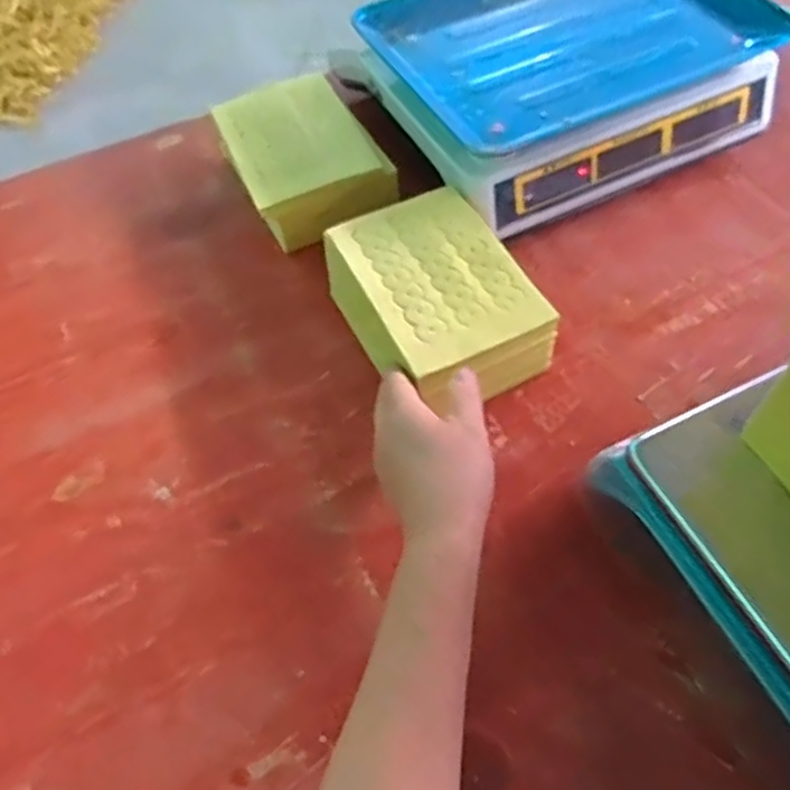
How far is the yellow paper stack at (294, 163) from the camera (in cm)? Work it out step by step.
Opposite edges: (245, 93), (321, 239)
Physical span ≈ 15.5 cm
Span in the image = √((321 - 245)² + (239 - 93)²) = 165 px
Focal length ≈ 690 px
Depth = focal length × physical span / span in the image = 690 × 15.5 / 165 = 64.8 cm
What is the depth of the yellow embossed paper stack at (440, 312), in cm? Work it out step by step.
Opposite edges: (384, 208), (498, 394)
Physical span ≈ 16.6 cm
Span in the image = √((498 - 384)² + (394 - 208)²) = 218 px
Depth = focal length × physical span / span in the image = 690 × 16.6 / 218 = 52.5 cm
